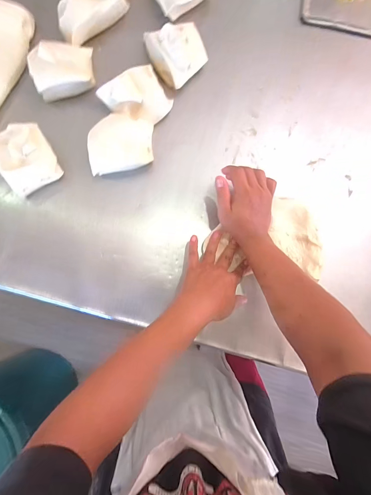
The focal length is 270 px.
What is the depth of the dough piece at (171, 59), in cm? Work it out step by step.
Opposite edges: (164, 24), (189, 79)
True size ≈ 11.2 cm
Size in pixels = √((189 - 164)² + (79 - 24)²) = 60 px
Depth = focal length × true size / size in pixels = 270 × 11.2 / 60 = 50.4 cm
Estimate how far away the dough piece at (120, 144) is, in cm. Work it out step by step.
Opposite edges: (87, 144), (152, 144)
True size ≈ 11.3 cm
Size in pixels = 152 - 87 = 65 px
Depth = focal length × true size / size in pixels = 270 × 11.3 / 65 = 46.9 cm
